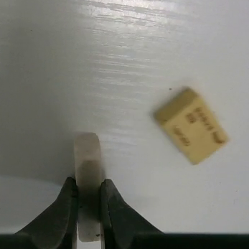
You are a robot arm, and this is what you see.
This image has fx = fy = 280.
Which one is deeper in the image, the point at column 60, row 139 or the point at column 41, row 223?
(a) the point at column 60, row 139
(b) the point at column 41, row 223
a
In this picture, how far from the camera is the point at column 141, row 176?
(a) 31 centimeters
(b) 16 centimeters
b
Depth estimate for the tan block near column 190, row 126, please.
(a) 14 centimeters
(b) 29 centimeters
a
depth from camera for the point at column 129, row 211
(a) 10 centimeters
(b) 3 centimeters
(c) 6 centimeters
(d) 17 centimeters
a
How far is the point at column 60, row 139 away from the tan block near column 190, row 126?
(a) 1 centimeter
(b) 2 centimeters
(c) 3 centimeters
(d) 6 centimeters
d
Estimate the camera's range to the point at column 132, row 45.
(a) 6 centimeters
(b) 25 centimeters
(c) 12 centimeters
c
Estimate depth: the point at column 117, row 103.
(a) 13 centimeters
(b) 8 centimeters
a
